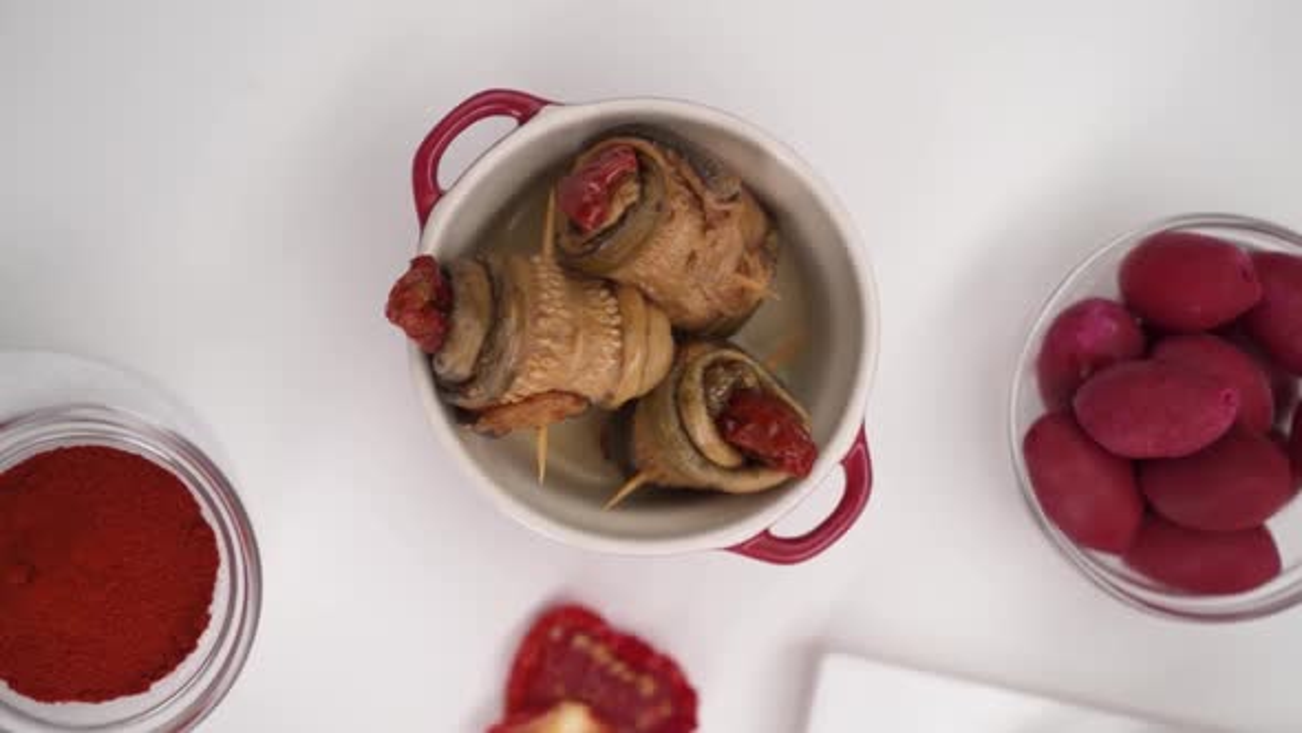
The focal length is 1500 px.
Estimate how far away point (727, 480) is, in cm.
31.3
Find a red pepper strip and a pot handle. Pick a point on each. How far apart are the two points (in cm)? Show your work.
Red pepper strip: pixel (769, 431), depth: about 30.0 cm
Pot handle: pixel (828, 526), depth: about 32.5 cm
Gap across the image: about 2.6 cm
Depth gap = 32.5 - 30.0 = 2.5 cm
Total distance = sqrt(gap across the image^2 + depth gap^2) = sqrt(2.6^2 + 2.5^2) = 3.6 cm
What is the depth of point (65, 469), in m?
0.33
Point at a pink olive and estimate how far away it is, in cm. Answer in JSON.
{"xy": [1155, 409], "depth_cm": 32.1}
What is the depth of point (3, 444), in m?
0.33
